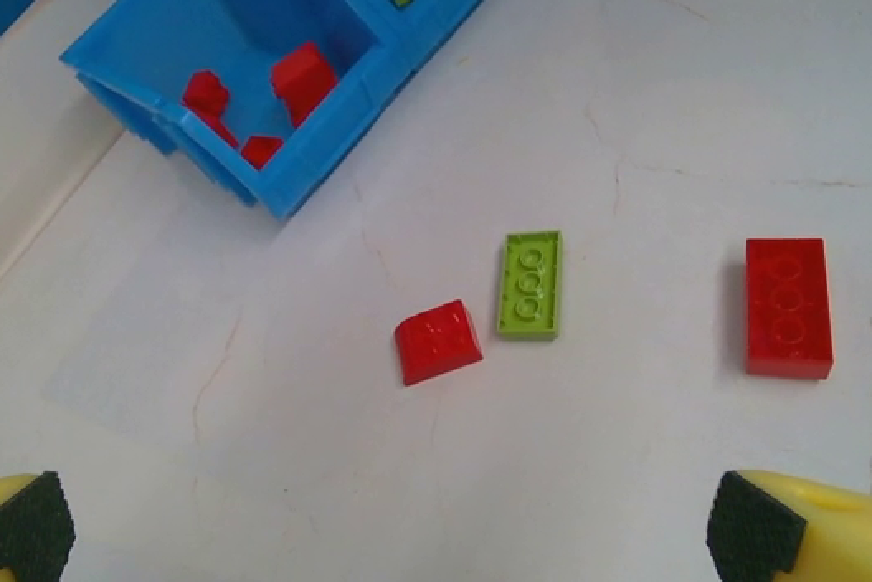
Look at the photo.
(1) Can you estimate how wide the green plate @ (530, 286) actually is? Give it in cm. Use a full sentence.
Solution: The width across the green plate @ (530, 286) works out to 3.2cm.
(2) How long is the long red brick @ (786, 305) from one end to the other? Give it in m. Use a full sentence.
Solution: Along its longest axis, the long red brick @ (786, 305) measures 0.066m.
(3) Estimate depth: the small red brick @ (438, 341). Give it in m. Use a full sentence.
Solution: The small red brick @ (438, 341) is at a depth of 0.359m.
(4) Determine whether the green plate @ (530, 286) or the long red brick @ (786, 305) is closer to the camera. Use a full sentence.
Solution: Comparing how far the green plate @ (530, 286) and the long red brick @ (786, 305) are from the camera, the nearer is the long red brick.
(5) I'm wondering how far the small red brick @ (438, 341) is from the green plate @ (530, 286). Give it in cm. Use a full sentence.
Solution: The Euclidean distance from the green plate @ (530, 286) to the small red brick @ (438, 341) measures 6.0cm.
